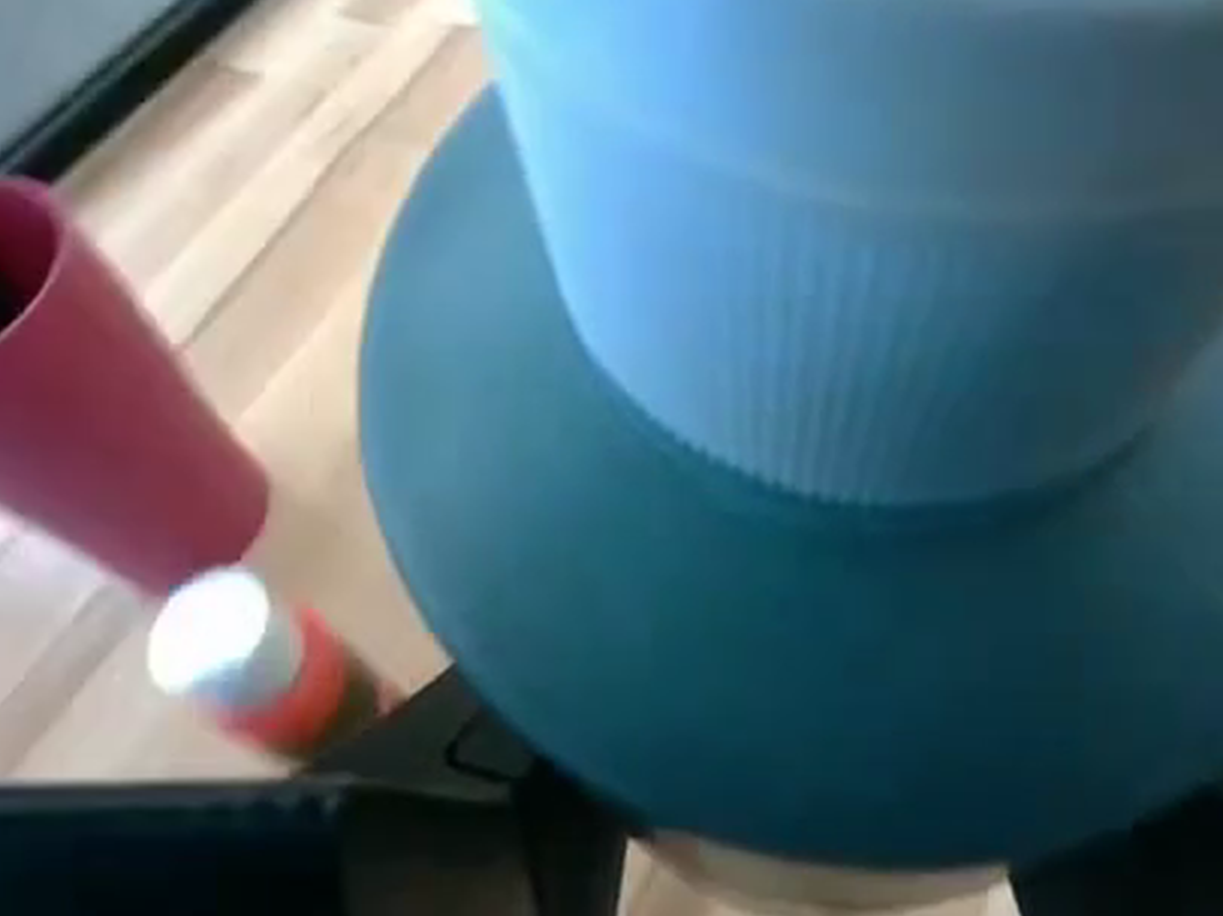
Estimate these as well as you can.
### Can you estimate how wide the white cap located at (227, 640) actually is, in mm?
Best guess: 33 mm.

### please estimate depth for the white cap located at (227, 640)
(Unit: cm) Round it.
It's about 22 cm away.

